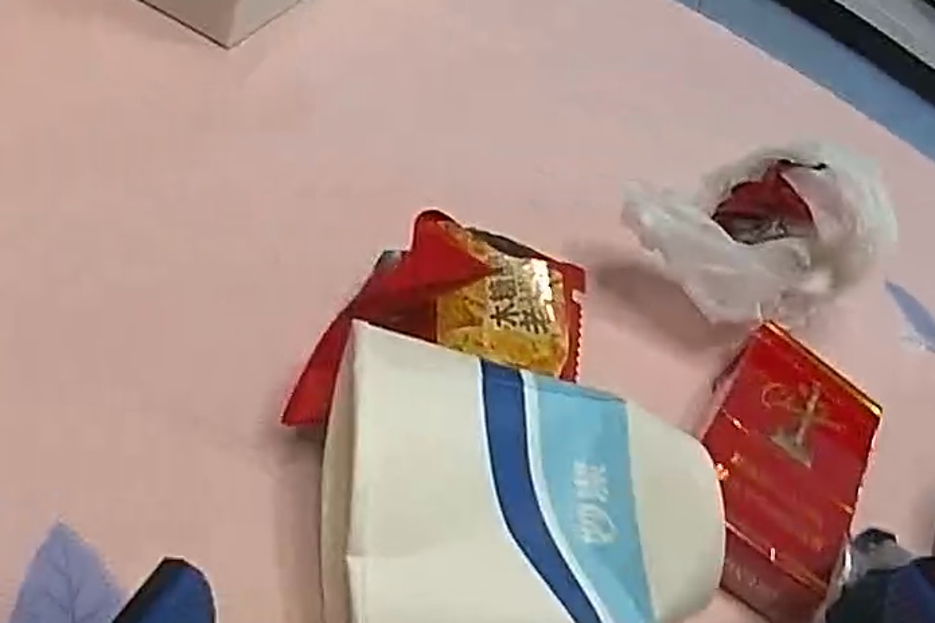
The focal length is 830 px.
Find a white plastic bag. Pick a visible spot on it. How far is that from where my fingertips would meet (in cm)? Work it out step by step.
Where the fingertips would meet: pixel (541, 553), depth: about 13.1 cm
White plastic bag: pixel (780, 279), depth: about 27.5 cm
Forward = object depth - fingertip depth = 27.5 - 13.1 = 14.4 cm
Right of the fingertips: about 8.1 cm
Down from the fingertips: about -5.5 cm
Total distance = sqrt(forward^2 + right^2 + down^2) = sqrt(14.4^2 + 8.1^2 + (-5.5)^2) = 17.4 cm
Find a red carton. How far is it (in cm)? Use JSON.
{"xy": [789, 431], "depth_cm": 24.9}
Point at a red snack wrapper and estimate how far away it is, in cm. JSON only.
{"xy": [475, 291], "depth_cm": 21.7}
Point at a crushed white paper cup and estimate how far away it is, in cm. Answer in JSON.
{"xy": [511, 528], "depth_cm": 17.1}
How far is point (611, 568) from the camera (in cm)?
17.4
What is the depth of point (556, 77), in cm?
35.0
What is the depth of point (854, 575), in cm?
19.4
